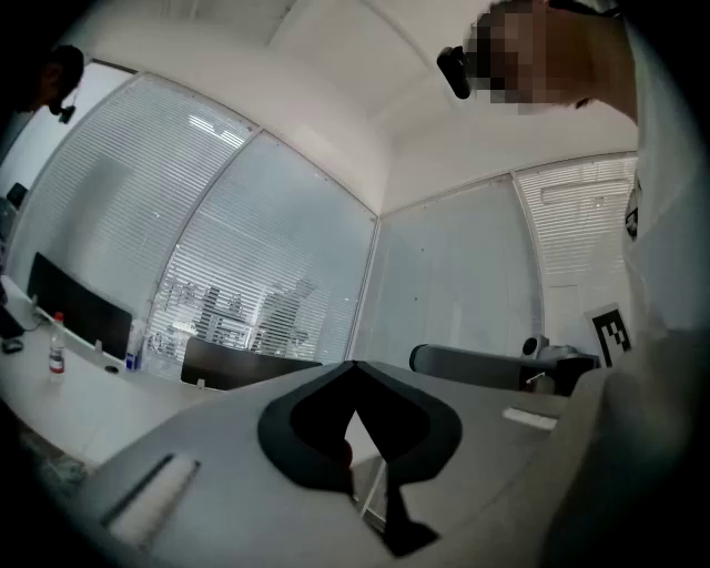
Q: If I'm looking through this camera, how far away is point <214, 226>? Tell me briefly.
A: In camera coordinates, point <214, 226> has a depth of 67.6 cm.
Q: depth of point <416, 266>
Tell me briefly.
A: Relative to the camera, point <416, 266> sits at a depth of 106.5 cm.
Q: Give the depth of point <298, 336> relative to the camera. Tell me briefly.
A: In camera coordinates, point <298, 336> has a depth of 96.1 cm.
Q: Quick check: how far is point <499, 224> from point <298, 336>? Tell me briefly.
A: The direct distance between point <499, 224> and point <298, 336> works out to 134.5 cm.
